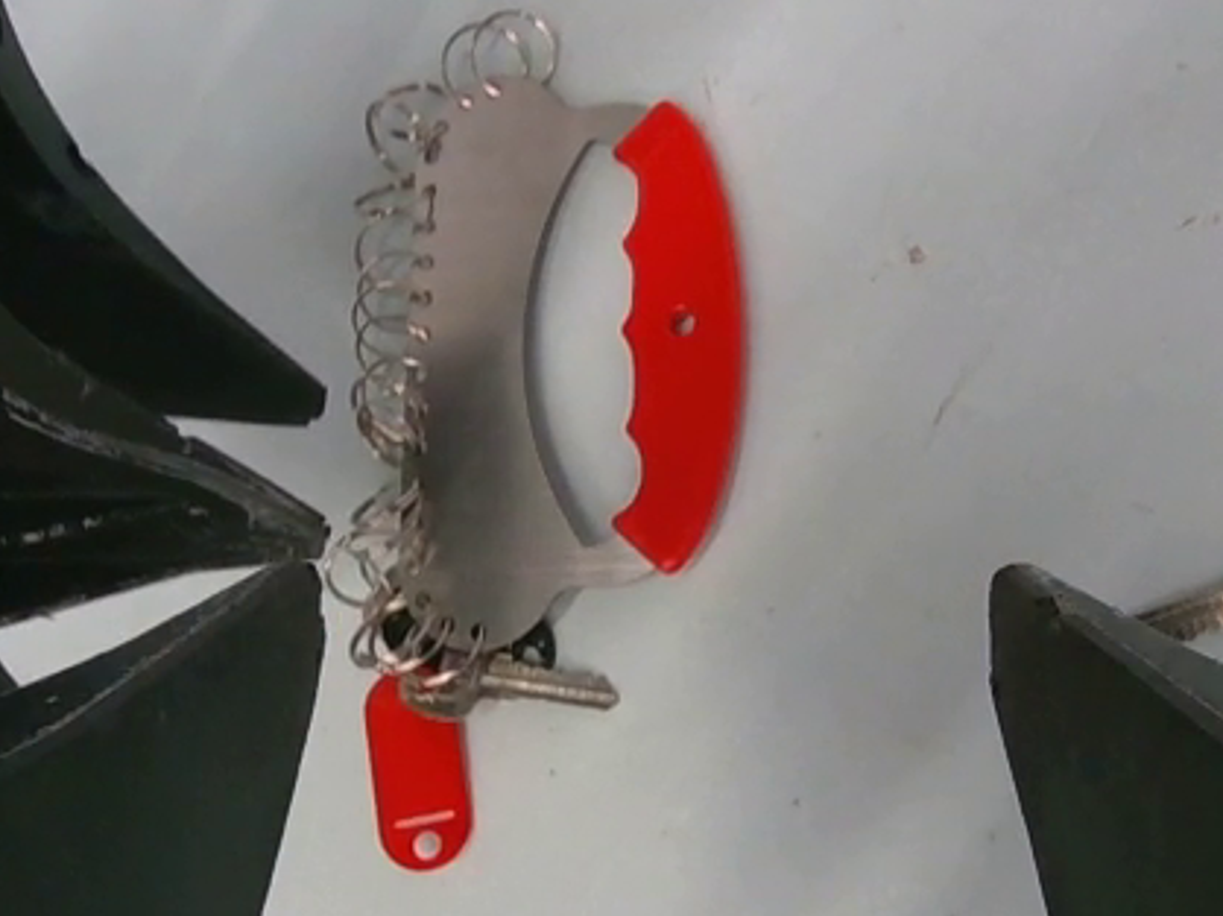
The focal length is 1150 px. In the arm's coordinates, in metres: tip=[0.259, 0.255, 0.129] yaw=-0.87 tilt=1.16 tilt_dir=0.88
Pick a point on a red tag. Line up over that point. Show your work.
Red tag: pixel (416, 753)
Going straight down, the gripper lands at: (852, 647)
Offset right in the picture ≈ -0.109 m
Offset up in the picture ≈ -0.022 m
Picture right, in the arm's axes = (cos(yaw), sin(yaw)) = (cos(-0.87), sin(-0.87)) = (0.645, -0.764)
Picture up, in the arm's axes = (-sin(yaw), cos(yaw)) = (0.764, 0.645)
Move = offset right * picture right + offset up * picture up = -0.109 * (0.645, -0.764) + (-0.022) * (0.764, 0.645) = (-0.087, 0.069) m
Goal = tip + move = (0.259, 0.255) + (-0.087, 0.069) = (0.172, 0.324) m
Distance to move = sqrt((-0.087)^2 + 0.069^2) = 0.111 m
Lined up before the move (within 0.02 m)? 0.111 >= 0.02, so no
